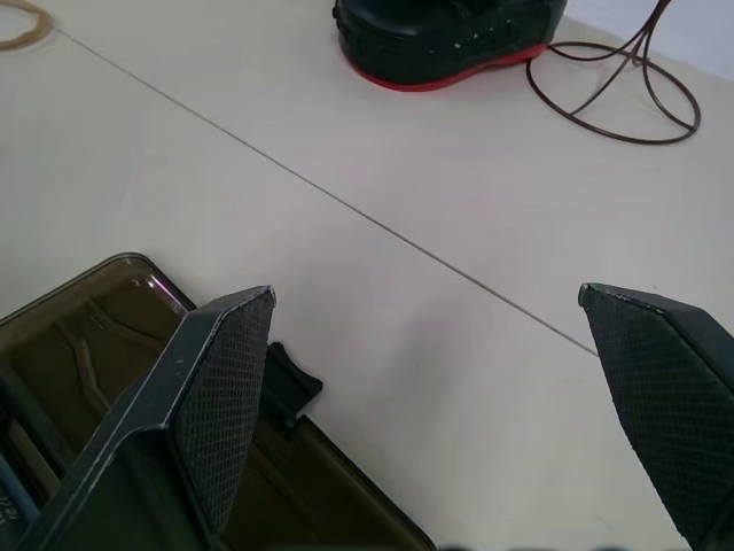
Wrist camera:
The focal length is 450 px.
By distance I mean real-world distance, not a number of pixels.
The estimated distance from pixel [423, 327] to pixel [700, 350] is 17.8 cm.
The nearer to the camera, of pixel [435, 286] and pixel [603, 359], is pixel [603, 359].
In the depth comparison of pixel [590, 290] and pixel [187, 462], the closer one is pixel [187, 462].
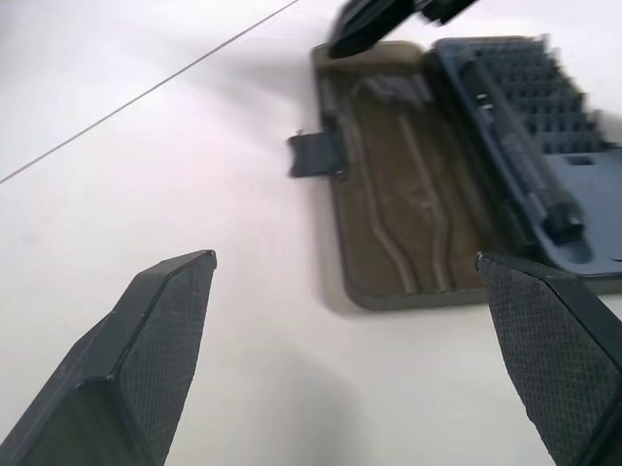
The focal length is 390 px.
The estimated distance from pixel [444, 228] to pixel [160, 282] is 14.3 cm.
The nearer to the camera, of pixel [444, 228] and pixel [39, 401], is pixel [39, 401].
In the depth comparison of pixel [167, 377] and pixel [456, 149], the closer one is pixel [167, 377].
